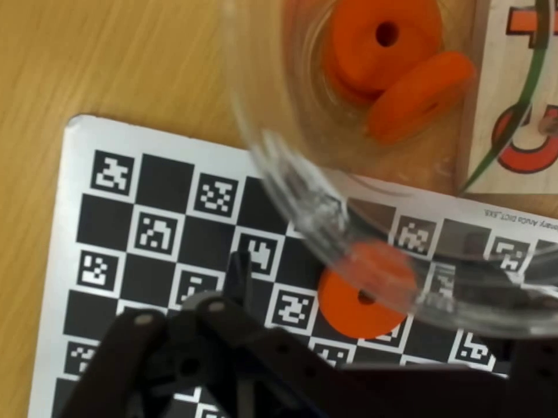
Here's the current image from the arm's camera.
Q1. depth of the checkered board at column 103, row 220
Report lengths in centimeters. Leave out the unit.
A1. 16.4

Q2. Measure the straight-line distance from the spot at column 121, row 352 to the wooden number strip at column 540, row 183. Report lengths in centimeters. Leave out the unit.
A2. 15.5

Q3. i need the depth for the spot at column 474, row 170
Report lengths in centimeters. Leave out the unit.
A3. 16.0

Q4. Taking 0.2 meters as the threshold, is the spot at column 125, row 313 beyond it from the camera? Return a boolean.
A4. False

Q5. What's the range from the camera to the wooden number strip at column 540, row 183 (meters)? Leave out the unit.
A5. 0.162

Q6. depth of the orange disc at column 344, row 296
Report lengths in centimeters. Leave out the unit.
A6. 16.3

